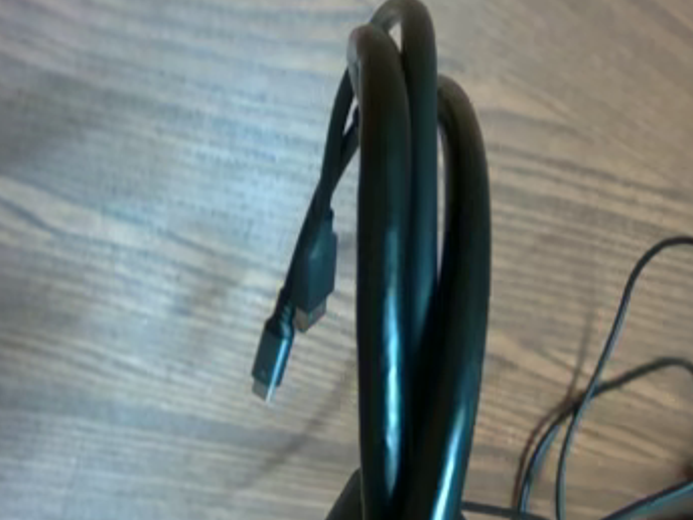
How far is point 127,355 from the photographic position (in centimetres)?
26.5

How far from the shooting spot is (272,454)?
29.4 cm

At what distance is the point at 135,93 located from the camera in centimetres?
25.8

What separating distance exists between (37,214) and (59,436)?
0.08m

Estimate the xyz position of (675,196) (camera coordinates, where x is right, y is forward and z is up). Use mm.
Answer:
(205, 390, 40)

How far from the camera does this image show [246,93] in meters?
0.28

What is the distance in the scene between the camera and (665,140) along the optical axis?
0.38 metres

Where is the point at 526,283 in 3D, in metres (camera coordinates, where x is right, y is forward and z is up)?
(0.098, 0.346, -0.012)

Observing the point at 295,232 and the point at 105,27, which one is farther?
the point at 295,232

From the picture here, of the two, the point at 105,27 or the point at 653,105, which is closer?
the point at 105,27

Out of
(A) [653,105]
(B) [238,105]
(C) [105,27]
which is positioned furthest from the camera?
(A) [653,105]

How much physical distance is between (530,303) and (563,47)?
0.14 m

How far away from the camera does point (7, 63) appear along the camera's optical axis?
241mm

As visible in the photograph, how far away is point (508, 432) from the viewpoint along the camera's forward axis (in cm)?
35.0

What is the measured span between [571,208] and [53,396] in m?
0.27

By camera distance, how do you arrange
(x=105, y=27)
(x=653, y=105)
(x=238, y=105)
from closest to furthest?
(x=105, y=27) → (x=238, y=105) → (x=653, y=105)

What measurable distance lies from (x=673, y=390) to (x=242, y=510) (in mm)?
284

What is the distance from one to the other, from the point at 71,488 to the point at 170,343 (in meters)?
0.07

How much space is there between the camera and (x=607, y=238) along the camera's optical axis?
36.8 centimetres

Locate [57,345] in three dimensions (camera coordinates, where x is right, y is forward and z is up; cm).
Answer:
(-10.7, 25.4, -3.2)

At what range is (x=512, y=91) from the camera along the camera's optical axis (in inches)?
13.05
